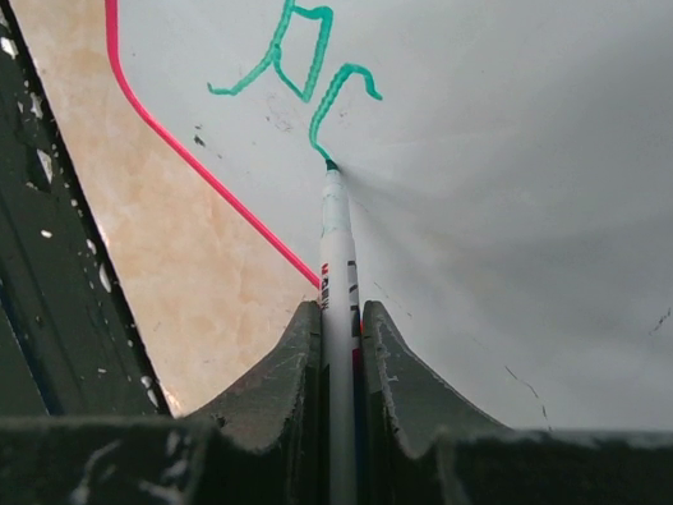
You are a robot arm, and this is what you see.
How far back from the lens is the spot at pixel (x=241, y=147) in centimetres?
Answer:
About 21.1cm.
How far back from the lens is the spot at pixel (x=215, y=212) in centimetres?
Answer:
About 27.6cm.
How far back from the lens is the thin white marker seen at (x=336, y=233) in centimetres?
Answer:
About 15.9cm.
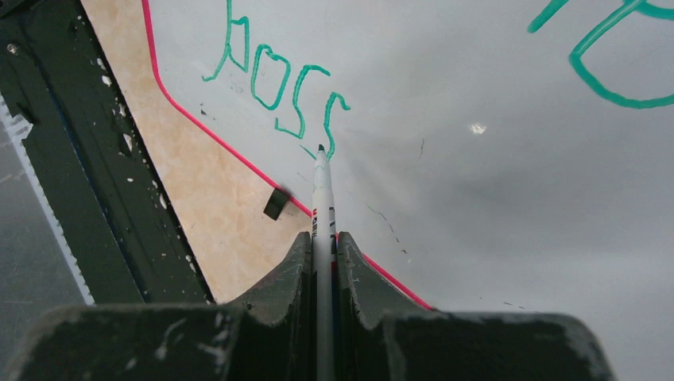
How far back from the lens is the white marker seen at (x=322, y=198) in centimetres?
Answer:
About 15.0cm.
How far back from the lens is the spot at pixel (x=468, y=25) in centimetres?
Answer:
About 12.5cm.
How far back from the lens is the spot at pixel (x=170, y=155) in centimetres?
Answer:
About 31.8cm.
